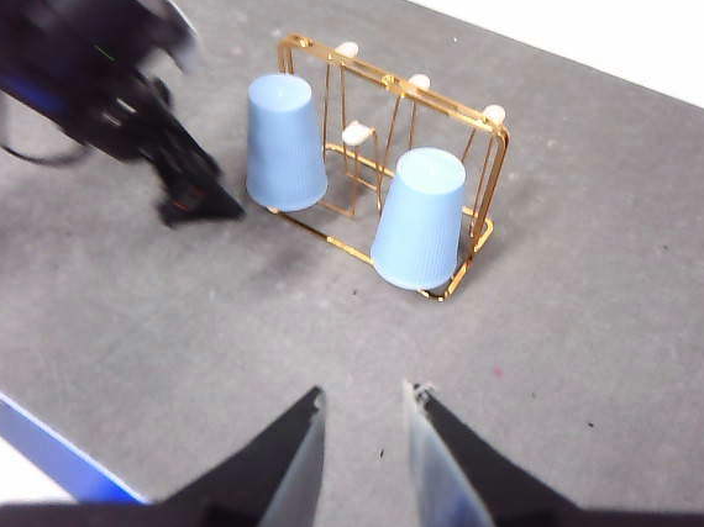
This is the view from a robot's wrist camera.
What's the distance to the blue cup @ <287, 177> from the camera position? 49.4 cm.
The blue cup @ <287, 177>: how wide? The blue cup @ <287, 177>: about 6.2 cm.
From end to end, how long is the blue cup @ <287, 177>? around 11.7 cm
